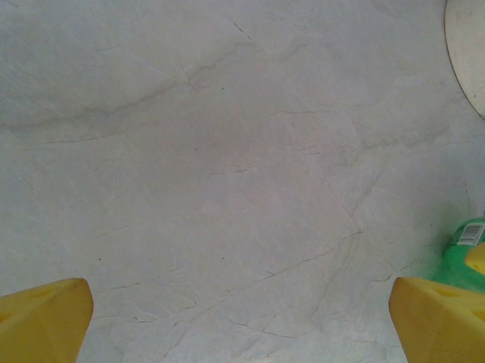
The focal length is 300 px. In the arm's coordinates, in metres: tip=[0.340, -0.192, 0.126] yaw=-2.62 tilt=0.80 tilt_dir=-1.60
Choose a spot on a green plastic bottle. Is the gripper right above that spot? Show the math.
Green plastic bottle: at (453, 272)
Going straight down, the gripper lands at: (160, 269)
Error right in the picture: about 0.252 m
Error up in the picture: about -0.012 m
Picture right, in the arm's axes = (cos(yaw), sin(yaw)) = (cos(-2.62), sin(-2.62)) = (-0.867, -0.498)
Picture up, in the arm's axes = (-sin(yaw), cos(yaw)) = (0.498, -0.867)
Move = error right * picture right + error up * picture up = 0.252 * (-0.867, -0.498) + (-0.012) * (0.498, -0.867) = (-0.224, -0.115) m
New position = tip + move = (0.340, -0.192) + (-0.224, -0.115) = (0.116, -0.307) m
Length of the move = sqrt((-0.224)^2 + (-0.115)^2) = 0.252 m
Lined up (within 0.02 m)? 0.252 >= 0.02, so no
